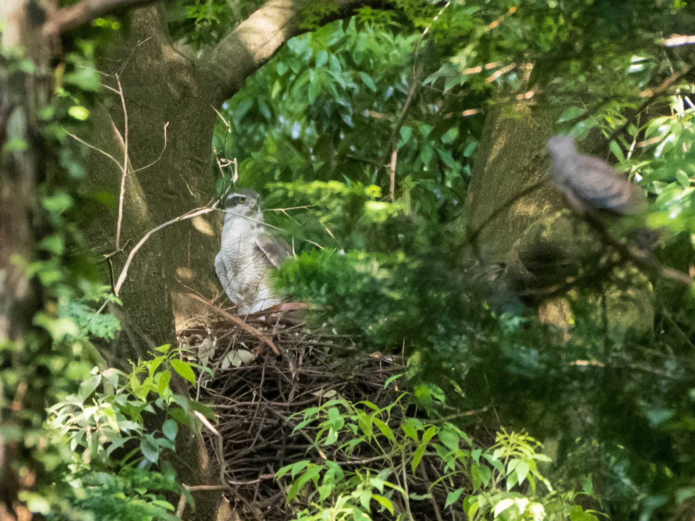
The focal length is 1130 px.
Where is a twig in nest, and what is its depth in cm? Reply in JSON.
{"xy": [238, 322], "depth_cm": 388.3}
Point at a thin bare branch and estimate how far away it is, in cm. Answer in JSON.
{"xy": [124, 166], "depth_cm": 325.5}
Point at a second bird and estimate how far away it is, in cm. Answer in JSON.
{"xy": [591, 180], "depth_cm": 236.2}
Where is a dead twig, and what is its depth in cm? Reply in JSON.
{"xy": [147, 236], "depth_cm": 315.0}
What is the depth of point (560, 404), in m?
2.200
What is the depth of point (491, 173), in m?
3.995
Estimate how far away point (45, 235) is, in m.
2.021
